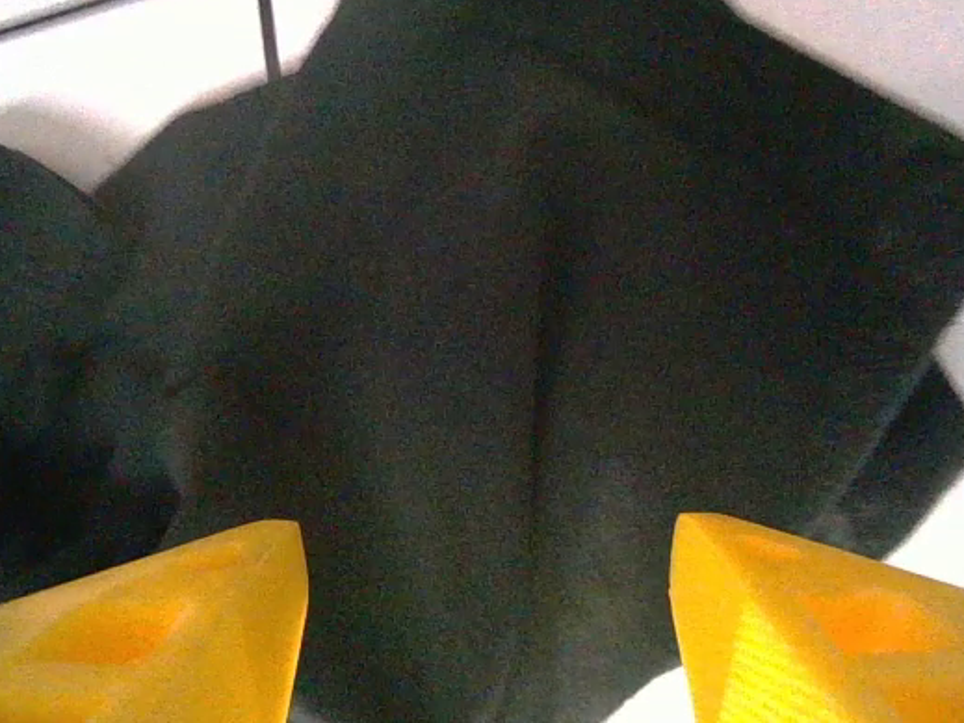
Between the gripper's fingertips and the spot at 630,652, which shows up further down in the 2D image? the spot at 630,652
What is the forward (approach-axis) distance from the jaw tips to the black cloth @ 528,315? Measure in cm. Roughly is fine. 7 centimetres
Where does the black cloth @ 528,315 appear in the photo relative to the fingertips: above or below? above
